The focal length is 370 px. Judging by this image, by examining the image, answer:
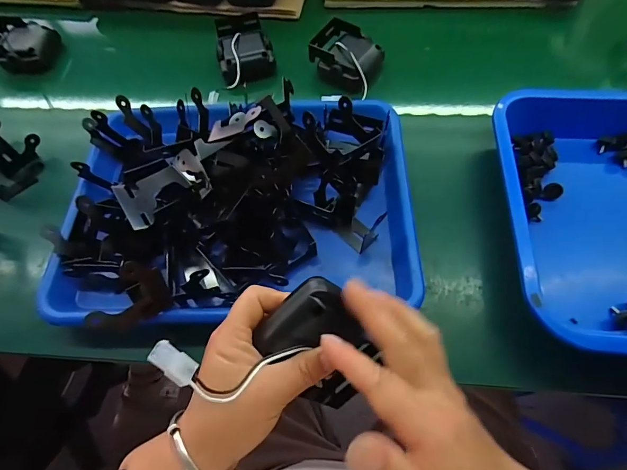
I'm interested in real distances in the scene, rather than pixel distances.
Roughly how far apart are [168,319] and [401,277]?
0.662 ft

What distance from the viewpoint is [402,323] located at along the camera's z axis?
22.2 cm

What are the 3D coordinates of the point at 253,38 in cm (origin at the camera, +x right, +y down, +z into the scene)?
(-8.0, -26.3, 49.7)

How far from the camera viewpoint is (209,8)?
0.542 metres

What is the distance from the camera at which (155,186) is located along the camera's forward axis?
1.010 feet

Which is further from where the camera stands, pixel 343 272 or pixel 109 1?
pixel 109 1

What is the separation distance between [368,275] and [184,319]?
0.167 meters

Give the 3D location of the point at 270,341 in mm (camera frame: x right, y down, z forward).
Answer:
(-28, 70, 244)

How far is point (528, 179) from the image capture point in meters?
0.372

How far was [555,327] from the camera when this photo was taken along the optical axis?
0.271m

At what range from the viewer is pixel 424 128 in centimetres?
44.8

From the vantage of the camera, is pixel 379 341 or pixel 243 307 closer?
pixel 379 341

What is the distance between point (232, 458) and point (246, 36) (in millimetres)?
484

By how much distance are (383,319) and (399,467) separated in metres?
0.075

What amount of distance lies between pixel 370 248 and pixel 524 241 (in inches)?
5.09

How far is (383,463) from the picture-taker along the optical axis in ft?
0.557

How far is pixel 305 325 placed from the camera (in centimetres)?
23.9

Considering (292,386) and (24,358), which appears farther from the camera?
(24,358)

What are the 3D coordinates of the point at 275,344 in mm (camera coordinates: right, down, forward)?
(-25, 72, 243)

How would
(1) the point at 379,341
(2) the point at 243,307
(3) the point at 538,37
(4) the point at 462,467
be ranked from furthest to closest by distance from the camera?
(3) the point at 538,37 → (2) the point at 243,307 → (1) the point at 379,341 → (4) the point at 462,467

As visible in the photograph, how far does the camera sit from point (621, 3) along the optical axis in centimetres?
67.8

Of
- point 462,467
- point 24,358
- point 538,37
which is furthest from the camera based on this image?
point 538,37

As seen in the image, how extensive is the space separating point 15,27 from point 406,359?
656 millimetres
